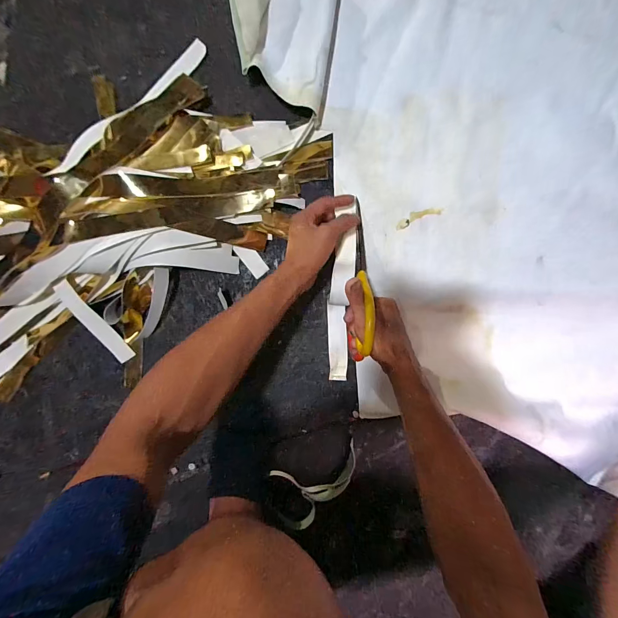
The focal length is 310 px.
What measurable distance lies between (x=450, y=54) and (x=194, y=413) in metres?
0.600

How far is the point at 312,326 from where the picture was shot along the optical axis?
1.708 ft

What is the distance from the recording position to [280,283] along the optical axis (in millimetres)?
375

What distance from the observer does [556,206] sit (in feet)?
1.484

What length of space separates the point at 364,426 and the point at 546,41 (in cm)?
62.9

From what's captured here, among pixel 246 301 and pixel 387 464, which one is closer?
pixel 246 301

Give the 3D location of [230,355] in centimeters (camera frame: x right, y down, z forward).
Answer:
(-8.5, 5.0, 33.9)

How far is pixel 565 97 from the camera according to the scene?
1.470ft

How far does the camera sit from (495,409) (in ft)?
1.524

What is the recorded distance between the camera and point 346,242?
1.479 ft

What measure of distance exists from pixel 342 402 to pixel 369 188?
0.342 metres

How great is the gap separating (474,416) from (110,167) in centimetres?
63.2

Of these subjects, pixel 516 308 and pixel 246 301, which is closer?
pixel 246 301

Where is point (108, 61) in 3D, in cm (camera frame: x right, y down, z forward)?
(-31.7, -39.2, 49.5)

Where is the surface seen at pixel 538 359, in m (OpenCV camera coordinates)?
(0.344, 0.075, 0.471)

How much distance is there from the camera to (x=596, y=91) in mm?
444

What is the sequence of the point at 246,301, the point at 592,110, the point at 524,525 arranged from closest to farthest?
the point at 246,301 → the point at 592,110 → the point at 524,525

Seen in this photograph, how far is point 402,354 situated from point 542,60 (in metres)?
0.475

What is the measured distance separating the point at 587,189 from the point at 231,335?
1.750 feet

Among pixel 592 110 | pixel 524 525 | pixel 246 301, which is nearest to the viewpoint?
pixel 246 301

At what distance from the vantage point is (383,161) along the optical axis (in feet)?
1.558

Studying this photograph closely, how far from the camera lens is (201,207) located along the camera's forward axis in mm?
448

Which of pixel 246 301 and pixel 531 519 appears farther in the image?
pixel 531 519
